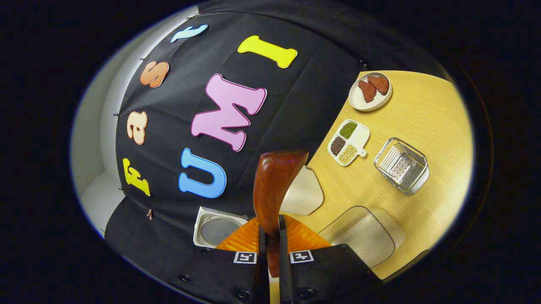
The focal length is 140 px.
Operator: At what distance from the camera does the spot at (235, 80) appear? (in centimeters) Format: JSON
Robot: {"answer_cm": 52.3}
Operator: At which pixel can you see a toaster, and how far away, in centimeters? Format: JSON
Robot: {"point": null, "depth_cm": null}
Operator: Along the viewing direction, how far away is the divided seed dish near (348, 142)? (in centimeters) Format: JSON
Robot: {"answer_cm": 40.2}
